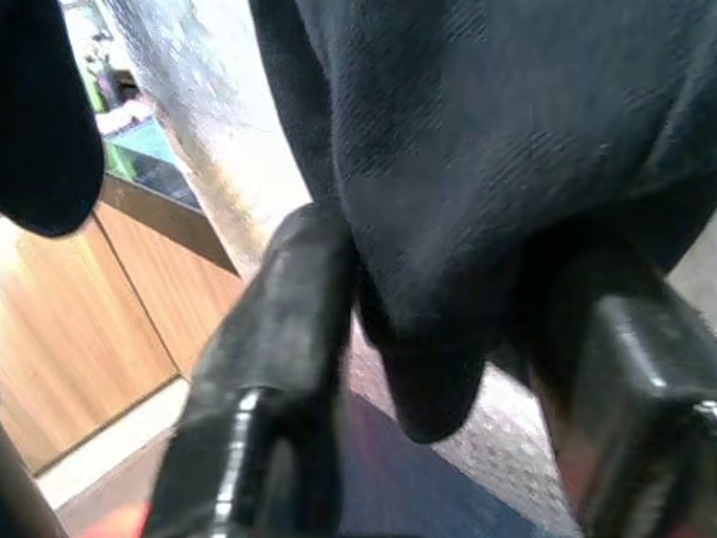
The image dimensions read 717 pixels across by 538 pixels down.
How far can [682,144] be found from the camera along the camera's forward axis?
0.182ft

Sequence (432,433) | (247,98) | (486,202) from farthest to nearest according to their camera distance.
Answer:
1. (247,98)
2. (432,433)
3. (486,202)

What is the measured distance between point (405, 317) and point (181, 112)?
21.1 cm

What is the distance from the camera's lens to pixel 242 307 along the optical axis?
6.5cm

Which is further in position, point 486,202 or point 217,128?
point 217,128

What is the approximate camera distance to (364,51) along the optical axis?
69 mm

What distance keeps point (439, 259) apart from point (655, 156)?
2.5 cm

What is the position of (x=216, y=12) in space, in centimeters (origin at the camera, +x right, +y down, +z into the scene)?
(-4.8, -8.6, 18.6)

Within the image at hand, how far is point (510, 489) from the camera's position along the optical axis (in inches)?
8.97

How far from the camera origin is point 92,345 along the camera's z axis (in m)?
1.14

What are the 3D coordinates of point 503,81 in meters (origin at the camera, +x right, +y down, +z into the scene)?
(0.016, -0.021, 0.063)

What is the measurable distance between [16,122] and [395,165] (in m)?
0.30

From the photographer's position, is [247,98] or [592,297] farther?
[247,98]

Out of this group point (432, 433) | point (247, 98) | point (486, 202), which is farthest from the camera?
point (247, 98)

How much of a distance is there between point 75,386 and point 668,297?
1278mm

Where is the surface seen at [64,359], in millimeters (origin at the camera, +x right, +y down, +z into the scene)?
(-585, 180, 1134)

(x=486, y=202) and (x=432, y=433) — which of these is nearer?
(x=486, y=202)

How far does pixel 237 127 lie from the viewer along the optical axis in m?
0.23

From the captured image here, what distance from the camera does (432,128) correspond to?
0.222 feet

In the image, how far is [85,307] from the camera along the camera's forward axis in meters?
1.11

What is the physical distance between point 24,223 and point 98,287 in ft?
2.86

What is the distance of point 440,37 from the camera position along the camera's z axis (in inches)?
2.61

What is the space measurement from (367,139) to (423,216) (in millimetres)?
13
